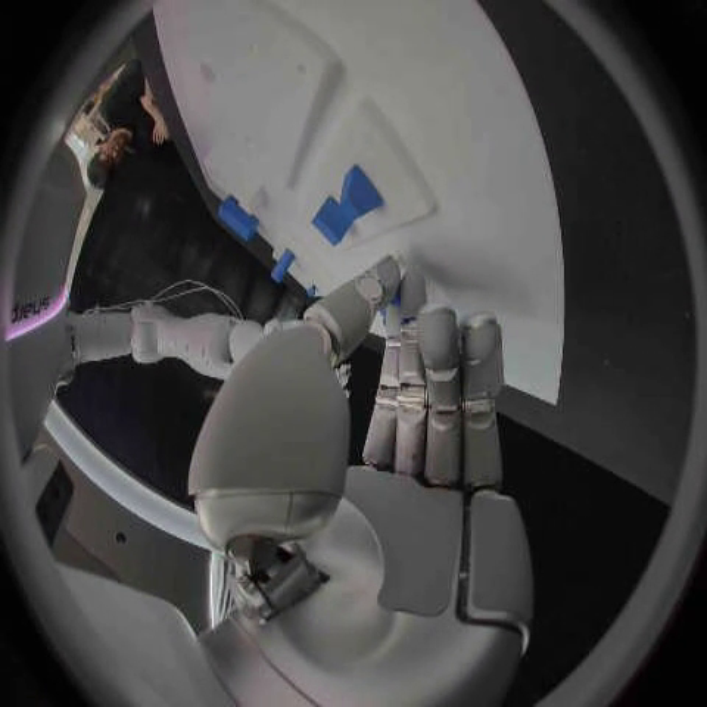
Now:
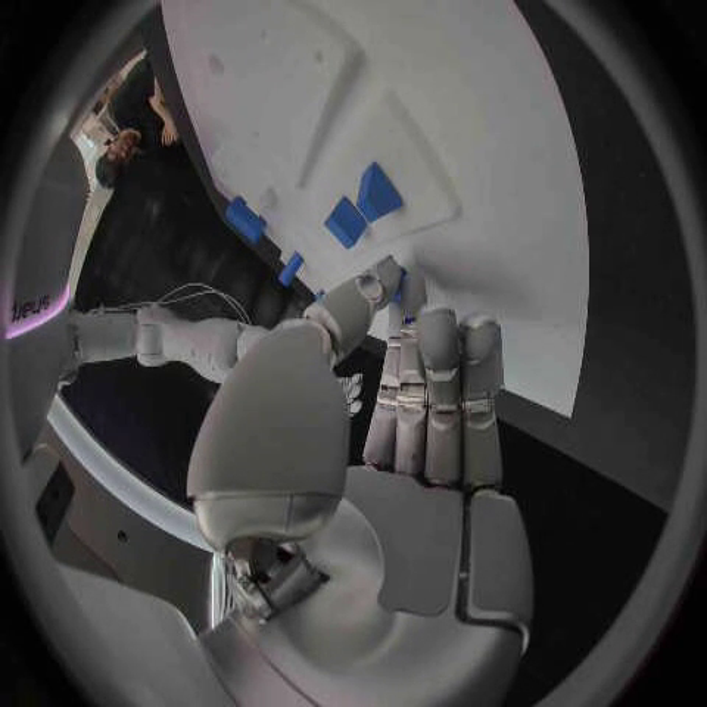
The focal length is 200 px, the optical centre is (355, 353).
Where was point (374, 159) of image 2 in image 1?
[355, 162]
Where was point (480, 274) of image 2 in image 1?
[459, 267]
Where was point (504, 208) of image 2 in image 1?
[477, 204]
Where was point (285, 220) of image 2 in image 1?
[275, 218]
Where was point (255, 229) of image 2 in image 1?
[247, 227]
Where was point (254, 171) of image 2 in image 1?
[245, 172]
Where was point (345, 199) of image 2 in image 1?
[330, 199]
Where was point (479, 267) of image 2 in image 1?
[458, 260]
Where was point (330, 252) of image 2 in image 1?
[318, 249]
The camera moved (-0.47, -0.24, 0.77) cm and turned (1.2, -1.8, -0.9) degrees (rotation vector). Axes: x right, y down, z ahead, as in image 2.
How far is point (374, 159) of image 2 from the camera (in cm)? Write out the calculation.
Match in image 1: (355, 162)
Lens distortion: too large to triangulate
Depth ≈ 7.4 cm
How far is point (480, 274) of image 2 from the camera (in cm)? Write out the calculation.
Match in image 1: (459, 267)
Lens distortion: too large to triangulate
Depth ≈ 9.5 cm
